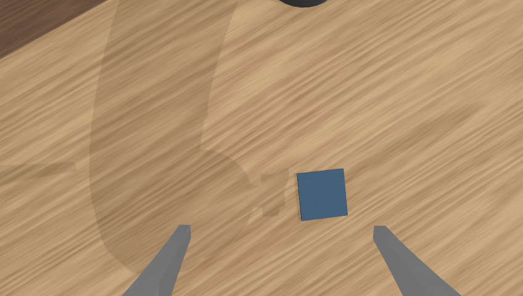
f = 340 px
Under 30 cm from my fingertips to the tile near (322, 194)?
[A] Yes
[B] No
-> [A] Yes
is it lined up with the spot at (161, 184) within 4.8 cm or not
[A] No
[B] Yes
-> [A] No
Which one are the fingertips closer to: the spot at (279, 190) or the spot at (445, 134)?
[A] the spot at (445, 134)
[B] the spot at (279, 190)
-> [B] the spot at (279, 190)
